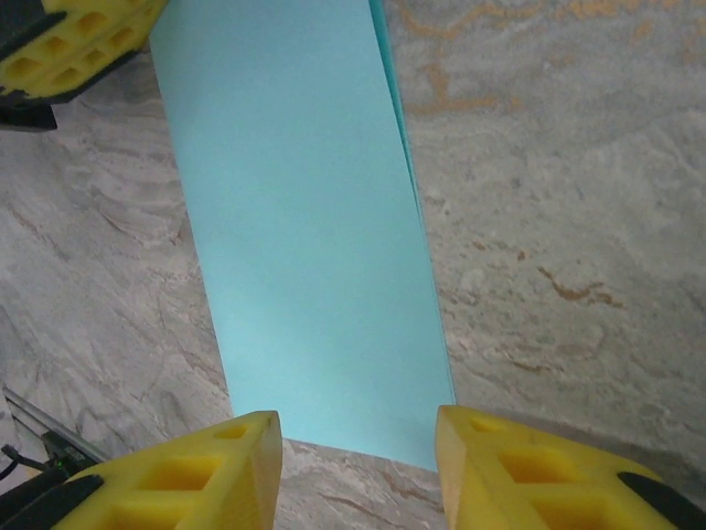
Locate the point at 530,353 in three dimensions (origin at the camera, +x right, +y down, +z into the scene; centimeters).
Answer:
(4.0, 2.0, 9.7)

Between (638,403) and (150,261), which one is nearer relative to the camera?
(638,403)

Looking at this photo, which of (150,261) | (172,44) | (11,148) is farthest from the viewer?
(11,148)

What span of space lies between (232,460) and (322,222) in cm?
7.3

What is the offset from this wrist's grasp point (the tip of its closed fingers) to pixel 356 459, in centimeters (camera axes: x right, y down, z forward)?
(0.0, 3.1, 5.4)

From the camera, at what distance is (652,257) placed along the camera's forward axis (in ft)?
0.252

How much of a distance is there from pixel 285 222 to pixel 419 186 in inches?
1.99

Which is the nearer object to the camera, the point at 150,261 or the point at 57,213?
the point at 150,261

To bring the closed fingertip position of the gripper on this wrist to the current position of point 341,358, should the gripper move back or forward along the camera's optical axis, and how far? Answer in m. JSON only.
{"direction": "forward", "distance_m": 0.044}

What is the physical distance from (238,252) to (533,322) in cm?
10.4

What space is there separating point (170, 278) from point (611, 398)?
17.5 cm

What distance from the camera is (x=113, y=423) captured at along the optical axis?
1.041 feet

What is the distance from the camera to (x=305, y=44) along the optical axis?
0.367 feet

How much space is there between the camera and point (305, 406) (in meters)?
0.157

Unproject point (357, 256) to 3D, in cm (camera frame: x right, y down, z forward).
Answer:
(0.1, -0.2, 12.1)

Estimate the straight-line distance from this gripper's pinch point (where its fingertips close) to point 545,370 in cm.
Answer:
4.3

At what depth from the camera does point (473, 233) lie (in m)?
0.097

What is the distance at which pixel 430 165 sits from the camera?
99 millimetres

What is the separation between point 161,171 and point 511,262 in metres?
0.144

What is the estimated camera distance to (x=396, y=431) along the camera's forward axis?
13.1 cm

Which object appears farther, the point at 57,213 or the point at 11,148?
the point at 11,148

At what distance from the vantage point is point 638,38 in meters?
0.070

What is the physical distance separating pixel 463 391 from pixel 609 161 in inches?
2.52

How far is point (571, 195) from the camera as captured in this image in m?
0.082

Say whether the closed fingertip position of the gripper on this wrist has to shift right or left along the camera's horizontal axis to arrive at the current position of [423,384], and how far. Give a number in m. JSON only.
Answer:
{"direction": "right", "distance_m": 0.018}

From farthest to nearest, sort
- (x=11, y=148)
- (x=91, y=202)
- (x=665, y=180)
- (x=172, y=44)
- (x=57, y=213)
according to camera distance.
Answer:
(x=11, y=148), (x=57, y=213), (x=91, y=202), (x=172, y=44), (x=665, y=180)

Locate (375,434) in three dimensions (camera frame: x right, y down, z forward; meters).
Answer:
(0.007, 0.054, 0.137)
